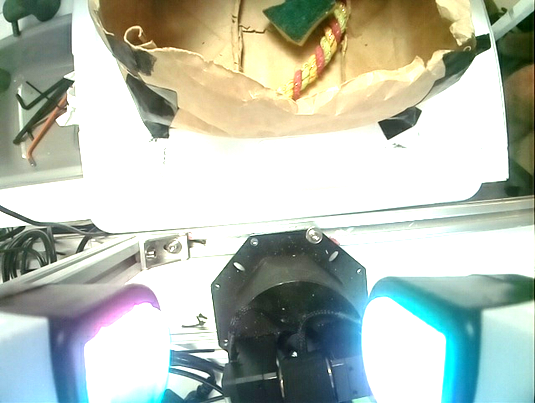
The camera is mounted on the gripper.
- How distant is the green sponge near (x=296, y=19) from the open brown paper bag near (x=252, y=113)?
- Roughly 5.0 inches
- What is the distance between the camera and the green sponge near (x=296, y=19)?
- Roughly 8.7 inches
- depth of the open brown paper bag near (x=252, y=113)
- Roughly 6.2 inches
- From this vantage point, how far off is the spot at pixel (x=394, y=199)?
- Roughly 10.6 inches
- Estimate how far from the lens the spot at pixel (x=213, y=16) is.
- Roughly 10.0 inches
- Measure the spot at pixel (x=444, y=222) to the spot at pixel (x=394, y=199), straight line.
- Roughly 2.4 inches
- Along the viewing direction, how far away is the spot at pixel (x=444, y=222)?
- Roughly 10.8 inches
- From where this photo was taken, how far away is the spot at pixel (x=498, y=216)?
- Roughly 10.6 inches
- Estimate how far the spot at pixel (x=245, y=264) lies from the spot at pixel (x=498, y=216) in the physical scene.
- Roughly 10.5 inches
